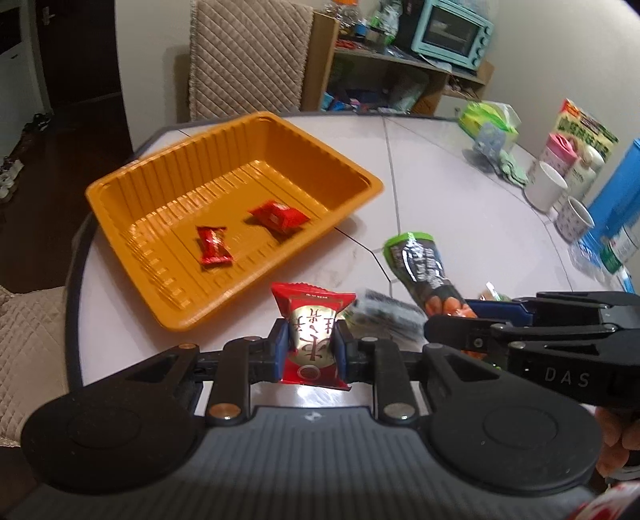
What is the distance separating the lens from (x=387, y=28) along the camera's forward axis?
101.0cm

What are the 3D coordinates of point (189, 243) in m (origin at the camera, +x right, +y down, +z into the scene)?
(-0.138, -0.011, 0.316)

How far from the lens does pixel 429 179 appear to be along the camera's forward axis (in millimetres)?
489

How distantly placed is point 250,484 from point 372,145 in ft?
1.821

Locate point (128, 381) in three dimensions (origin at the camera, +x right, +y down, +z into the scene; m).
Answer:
(-0.050, 0.035, 0.064)

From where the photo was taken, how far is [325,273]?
32.6 cm

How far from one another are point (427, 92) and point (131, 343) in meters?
1.441

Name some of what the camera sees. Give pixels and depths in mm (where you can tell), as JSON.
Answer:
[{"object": "red snack packet", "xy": [312, 328], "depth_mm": 151}, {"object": "blue jug", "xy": [616, 200]}, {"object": "orange tray", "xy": [168, 308], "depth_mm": 197}, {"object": "grey foil pack", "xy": [384, 310], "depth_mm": 274}]

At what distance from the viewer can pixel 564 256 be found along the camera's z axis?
1.454ft

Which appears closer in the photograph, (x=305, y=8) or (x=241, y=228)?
(x=241, y=228)

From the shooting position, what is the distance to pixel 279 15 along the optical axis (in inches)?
31.69

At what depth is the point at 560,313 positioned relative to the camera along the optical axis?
137 millimetres

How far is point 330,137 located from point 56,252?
1366mm

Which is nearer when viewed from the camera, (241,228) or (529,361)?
(529,361)

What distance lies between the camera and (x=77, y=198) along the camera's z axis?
1243mm

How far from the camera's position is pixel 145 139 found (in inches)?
47.74

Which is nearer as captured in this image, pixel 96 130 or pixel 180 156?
pixel 180 156

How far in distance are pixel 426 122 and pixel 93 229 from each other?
0.734m
